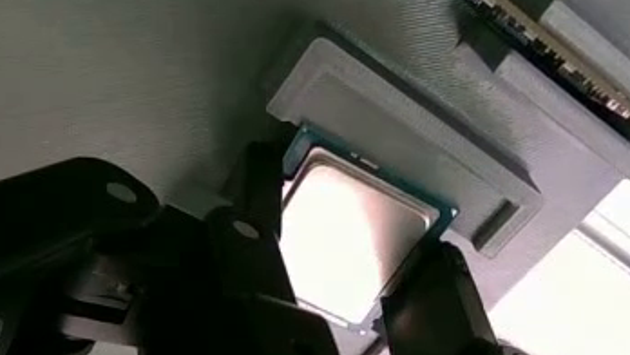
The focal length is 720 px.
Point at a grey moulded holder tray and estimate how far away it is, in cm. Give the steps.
Position in the image: (328, 86)
Edge pixels: (285, 60), (528, 220)
Apparent span = √((528 - 285)² + (220 - 60)²) = 291 px
Physical span ≈ 5.9 cm
Depth = focal length × physical span / apparent span = 720 × 5.9 / 291 = 14.6 cm
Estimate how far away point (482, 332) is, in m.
0.126
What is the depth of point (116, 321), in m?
0.112
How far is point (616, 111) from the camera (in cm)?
12.3
